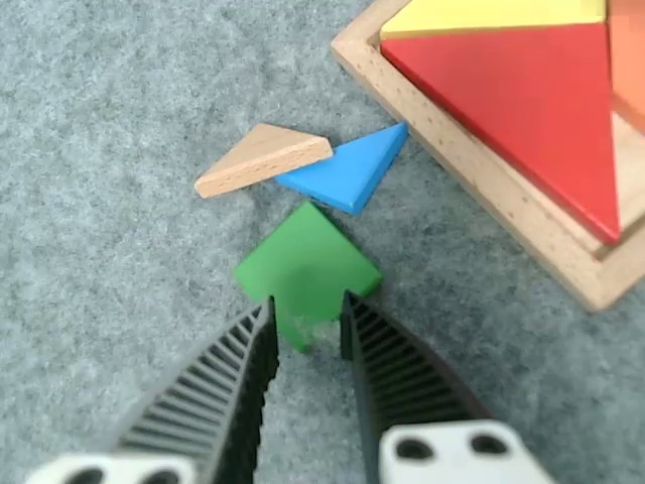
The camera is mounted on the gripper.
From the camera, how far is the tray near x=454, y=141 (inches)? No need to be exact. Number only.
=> 5
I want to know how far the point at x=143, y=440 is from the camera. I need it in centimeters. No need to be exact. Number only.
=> 8
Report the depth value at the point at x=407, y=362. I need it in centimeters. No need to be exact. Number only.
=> 10
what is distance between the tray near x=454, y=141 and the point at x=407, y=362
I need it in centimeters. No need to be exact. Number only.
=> 7
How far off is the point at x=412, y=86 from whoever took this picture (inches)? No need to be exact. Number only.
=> 5
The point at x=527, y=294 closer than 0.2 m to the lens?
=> Yes
